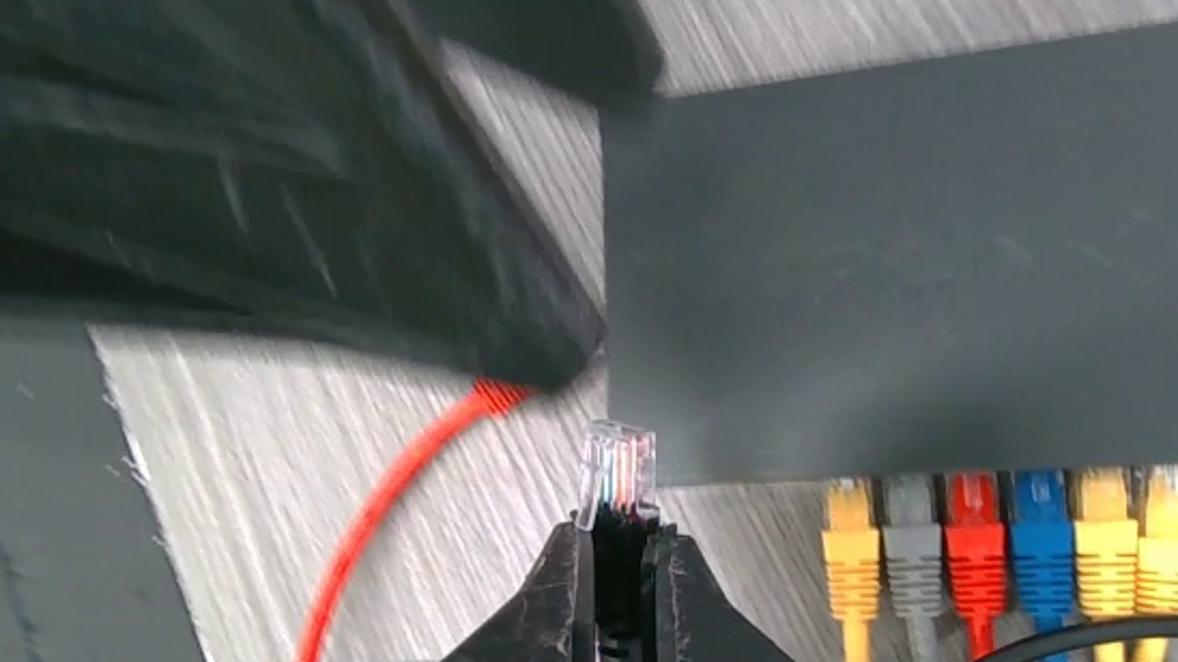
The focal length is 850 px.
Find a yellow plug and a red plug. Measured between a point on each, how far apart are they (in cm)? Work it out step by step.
Yellow plug: pixel (850, 538), depth ≈ 20.1 cm
Red plug: pixel (974, 534), depth ≈ 19.4 cm
Offset in the image plane ≈ 2.8 cm
Depth offset = 20.1 - 19.4 = 0.7 cm
Straight-line distance = √(offset in the image plane² + depth offset²) = √(2.8² + 0.7²) = 2.9 cm
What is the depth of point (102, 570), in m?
0.276
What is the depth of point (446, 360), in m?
0.095
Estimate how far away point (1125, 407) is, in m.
0.181
